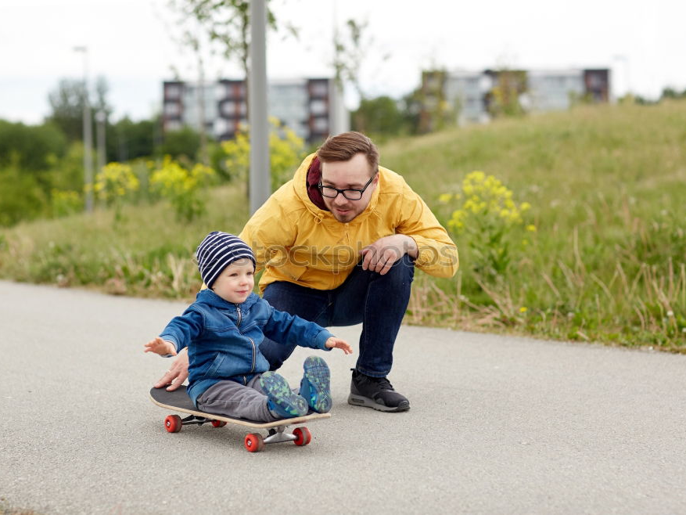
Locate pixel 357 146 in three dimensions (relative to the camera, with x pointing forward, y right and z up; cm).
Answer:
(408, 7, 50)

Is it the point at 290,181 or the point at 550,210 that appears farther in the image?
the point at 550,210

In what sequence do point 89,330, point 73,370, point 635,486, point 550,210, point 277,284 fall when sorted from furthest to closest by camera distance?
point 550,210, point 89,330, point 73,370, point 277,284, point 635,486

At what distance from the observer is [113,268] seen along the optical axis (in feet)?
32.0

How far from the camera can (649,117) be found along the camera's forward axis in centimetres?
1800

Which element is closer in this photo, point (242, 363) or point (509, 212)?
point (242, 363)

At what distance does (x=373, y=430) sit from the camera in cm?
405

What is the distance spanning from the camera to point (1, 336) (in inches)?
267

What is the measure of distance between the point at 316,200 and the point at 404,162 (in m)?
14.0

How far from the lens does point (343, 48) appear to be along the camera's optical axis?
1775 cm

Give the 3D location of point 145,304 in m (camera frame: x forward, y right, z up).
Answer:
(8.45, -1.86, -0.44)

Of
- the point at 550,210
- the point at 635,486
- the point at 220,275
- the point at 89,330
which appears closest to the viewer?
the point at 635,486

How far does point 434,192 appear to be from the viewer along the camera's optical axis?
13.7 meters

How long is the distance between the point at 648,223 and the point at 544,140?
8.81 metres

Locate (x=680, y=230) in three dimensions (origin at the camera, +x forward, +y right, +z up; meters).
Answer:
(7.73, 2.86, 0.23)

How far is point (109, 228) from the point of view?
44.3ft

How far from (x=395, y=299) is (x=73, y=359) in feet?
8.41

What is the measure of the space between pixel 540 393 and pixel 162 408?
198 centimetres

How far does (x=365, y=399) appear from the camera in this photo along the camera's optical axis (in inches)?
178

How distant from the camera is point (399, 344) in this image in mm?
6326

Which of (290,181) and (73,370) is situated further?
(73,370)

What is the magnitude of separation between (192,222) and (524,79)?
906 inches

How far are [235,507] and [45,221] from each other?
1621 centimetres
